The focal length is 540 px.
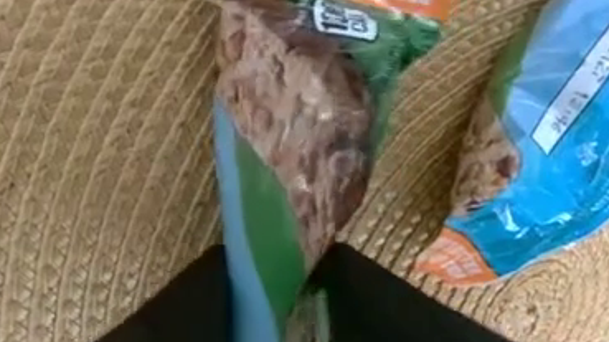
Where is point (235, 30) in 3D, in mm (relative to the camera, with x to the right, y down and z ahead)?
(-11, -22, 84)

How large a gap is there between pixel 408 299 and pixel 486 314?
0.080m

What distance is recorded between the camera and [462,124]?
12.6cm

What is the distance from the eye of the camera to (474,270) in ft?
0.402

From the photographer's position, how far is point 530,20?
0.398ft

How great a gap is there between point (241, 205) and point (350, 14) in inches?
1.37

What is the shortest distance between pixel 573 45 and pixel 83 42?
0.092 metres

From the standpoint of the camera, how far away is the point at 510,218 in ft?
0.364

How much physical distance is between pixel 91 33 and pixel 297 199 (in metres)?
0.044

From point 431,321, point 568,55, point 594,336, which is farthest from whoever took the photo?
point 594,336

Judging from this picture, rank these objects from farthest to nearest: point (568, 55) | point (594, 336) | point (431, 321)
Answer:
point (594, 336) → point (568, 55) → point (431, 321)

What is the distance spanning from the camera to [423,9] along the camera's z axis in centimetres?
8.9

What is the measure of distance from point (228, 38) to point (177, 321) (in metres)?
0.044

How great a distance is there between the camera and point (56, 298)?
98 mm

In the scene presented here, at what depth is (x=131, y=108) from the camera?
0.093 m

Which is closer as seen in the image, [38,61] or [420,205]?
[38,61]

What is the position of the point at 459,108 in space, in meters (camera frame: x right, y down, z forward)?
(0.034, -0.014, 0.124)

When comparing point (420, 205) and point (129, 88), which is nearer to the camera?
point (129, 88)

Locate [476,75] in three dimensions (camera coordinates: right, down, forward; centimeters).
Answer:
(3.7, -2.1, 12.4)

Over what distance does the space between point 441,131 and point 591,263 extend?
0.073 metres

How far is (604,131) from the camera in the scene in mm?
110

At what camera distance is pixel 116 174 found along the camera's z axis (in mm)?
96
